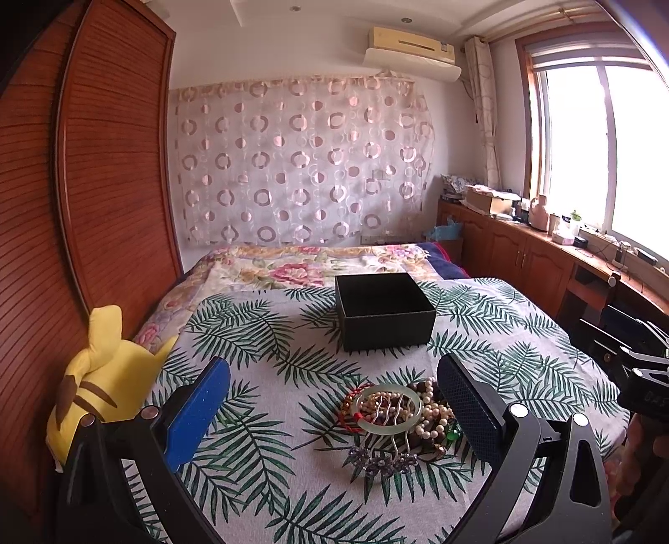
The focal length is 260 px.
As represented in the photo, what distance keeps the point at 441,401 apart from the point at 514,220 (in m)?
1.799

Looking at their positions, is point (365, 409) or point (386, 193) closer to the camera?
point (365, 409)

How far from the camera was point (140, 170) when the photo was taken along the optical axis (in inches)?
31.47

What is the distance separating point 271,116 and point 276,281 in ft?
4.908

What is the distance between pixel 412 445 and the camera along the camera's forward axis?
0.212 m

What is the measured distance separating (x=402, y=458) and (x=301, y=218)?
212.8cm

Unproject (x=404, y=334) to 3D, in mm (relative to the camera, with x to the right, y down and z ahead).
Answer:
(96, 67, 338)

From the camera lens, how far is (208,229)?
2.066 m

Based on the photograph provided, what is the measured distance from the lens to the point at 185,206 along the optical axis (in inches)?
76.13

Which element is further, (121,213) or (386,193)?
(386,193)

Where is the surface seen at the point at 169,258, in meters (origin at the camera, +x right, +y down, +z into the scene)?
(-0.860, -0.137, 1.139)

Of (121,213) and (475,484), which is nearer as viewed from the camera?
(475,484)

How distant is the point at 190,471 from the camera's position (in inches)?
6.74

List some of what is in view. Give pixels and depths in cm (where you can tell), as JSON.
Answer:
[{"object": "wooden wardrobe", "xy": [109, 168]}, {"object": "flowered hair pin", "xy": [383, 460], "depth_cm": 18.3}, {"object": "pale jade bangle", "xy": [387, 408]}, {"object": "yellow plush toy", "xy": [105, 377]}, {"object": "leaf-print cloth", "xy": [259, 335], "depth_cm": 37.8}, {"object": "open black box", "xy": [385, 312]}]

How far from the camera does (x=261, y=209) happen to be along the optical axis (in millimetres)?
2072

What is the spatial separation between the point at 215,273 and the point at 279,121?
141.9 centimetres

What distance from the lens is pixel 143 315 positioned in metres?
0.871

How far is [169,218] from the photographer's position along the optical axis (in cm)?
111.2
